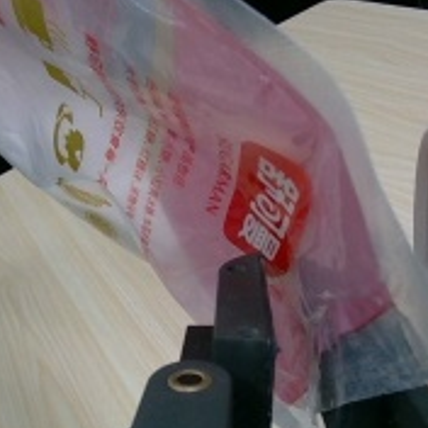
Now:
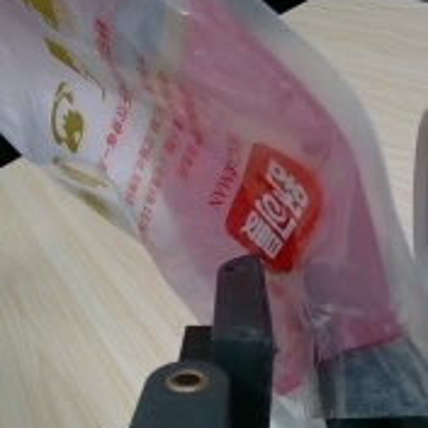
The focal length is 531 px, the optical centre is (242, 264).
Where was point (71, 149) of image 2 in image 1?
[73, 168]
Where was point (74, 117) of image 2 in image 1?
[74, 137]
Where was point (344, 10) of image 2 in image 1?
[343, 18]
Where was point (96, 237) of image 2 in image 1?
[95, 244]
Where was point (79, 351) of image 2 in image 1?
[77, 360]
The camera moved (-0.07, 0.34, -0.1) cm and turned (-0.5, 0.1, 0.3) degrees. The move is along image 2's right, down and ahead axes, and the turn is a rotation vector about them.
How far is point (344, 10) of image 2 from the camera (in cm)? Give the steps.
Same point in image 1: (343, 18)
Lens distortion: small
With the camera's turn undone = (343, 18) rotated by (0.5, -0.1, -0.3) degrees = (341, 12)
Disparity in x = 341 − 344 = -3 px, too small to triangulate
Depth ≈ 63.0 cm
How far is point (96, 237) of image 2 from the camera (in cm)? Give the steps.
Same point in image 1: (95, 244)
Lens distortion: small
With the camera's turn undone = (95, 244) rotated by (0.5, -0.1, -0.3) degrees = (94, 240)
Disparity in y = 240 − 237 = 3 px, too small to triangulate
Depth ≈ 43.1 cm
